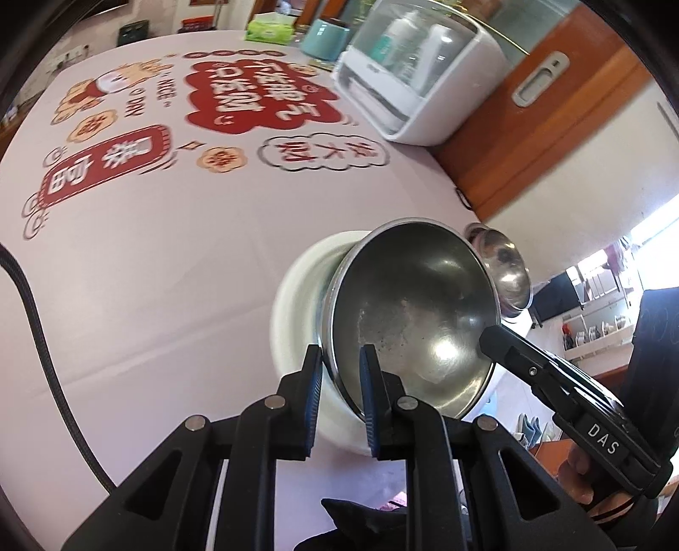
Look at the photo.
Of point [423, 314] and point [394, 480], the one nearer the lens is point [423, 314].
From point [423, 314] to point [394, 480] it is 17.8 centimetres.
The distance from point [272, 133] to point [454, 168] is 36.6 centimetres.
